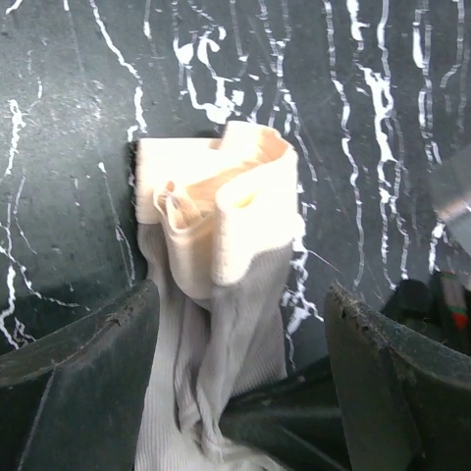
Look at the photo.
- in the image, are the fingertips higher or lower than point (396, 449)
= higher
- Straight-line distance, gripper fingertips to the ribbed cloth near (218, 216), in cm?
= 3.6
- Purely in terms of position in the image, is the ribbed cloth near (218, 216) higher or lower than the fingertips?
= higher
